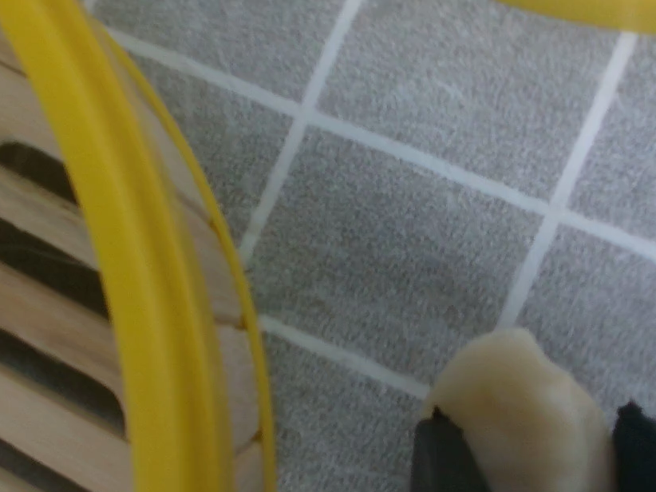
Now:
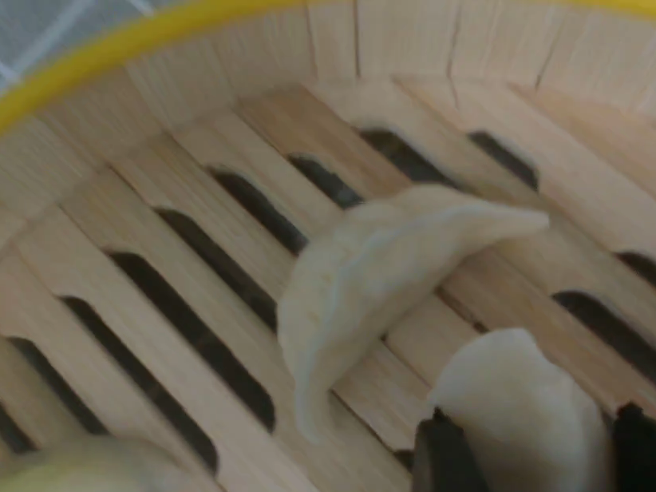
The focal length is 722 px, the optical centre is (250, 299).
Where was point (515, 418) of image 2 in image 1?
moved
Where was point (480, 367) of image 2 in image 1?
moved
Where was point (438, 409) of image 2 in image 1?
on the gripper
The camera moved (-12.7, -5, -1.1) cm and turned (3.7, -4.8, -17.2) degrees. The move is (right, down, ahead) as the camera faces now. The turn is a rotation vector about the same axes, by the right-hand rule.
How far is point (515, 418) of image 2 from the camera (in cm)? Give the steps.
In image 1: it moved, so can't triangulate
Depth by eye ≈ 11.1 cm
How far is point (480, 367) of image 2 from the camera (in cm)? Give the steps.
In image 1: it moved, so can't triangulate
Depth by eye ≈ 11.5 cm
